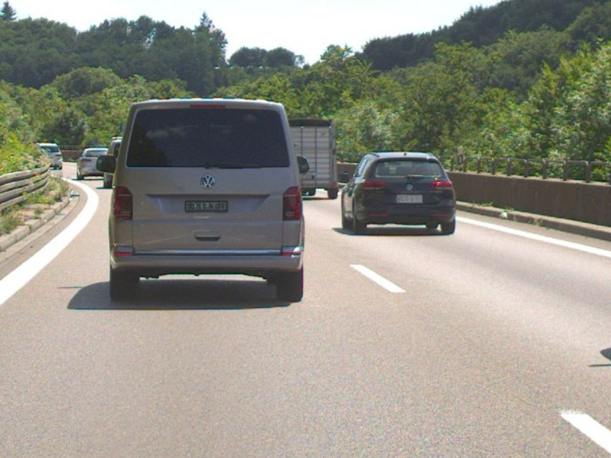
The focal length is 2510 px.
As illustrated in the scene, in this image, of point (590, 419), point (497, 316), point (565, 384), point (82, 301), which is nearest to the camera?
point (590, 419)

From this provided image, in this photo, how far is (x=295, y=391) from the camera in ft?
50.0

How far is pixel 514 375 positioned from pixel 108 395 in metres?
3.03

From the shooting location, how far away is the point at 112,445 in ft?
41.0

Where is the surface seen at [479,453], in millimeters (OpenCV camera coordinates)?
(856, 1094, 12374)

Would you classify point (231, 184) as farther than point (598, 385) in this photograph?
Yes

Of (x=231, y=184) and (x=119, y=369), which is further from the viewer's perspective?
(x=231, y=184)

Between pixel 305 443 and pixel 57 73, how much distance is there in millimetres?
26013

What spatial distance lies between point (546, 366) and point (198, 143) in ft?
20.9

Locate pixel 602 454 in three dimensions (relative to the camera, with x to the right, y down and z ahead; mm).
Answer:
(1469, 1108, 12481)

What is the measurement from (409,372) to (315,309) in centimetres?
605

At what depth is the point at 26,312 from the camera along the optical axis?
22141 millimetres

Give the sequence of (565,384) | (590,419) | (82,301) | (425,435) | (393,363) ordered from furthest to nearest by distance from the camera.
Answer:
(82,301), (393,363), (565,384), (590,419), (425,435)

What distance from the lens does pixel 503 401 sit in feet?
49.1

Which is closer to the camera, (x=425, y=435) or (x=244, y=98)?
(x=425, y=435)

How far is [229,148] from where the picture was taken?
22.9m

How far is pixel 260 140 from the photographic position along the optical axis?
74.8 ft

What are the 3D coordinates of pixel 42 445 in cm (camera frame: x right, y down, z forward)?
(-131, 107, 1249)

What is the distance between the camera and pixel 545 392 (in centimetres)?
1540

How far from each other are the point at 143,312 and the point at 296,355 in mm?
4591

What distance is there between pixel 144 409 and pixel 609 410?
2681mm

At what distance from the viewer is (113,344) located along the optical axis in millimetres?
18640

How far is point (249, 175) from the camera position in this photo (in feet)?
74.7
